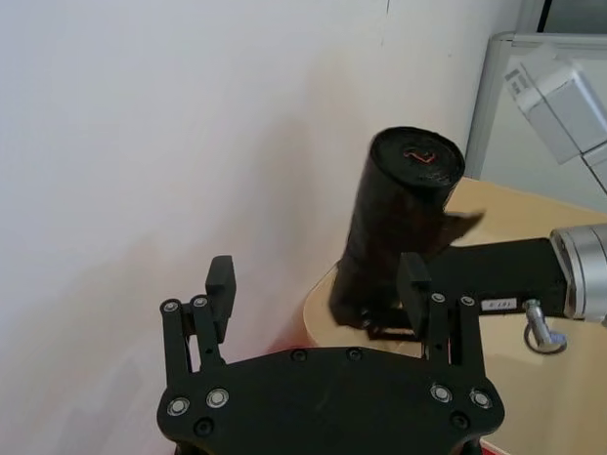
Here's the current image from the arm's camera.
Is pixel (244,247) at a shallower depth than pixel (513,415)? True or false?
true
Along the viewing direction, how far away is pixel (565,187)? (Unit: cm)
67.8 cm
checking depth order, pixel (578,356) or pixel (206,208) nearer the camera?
pixel (206,208)
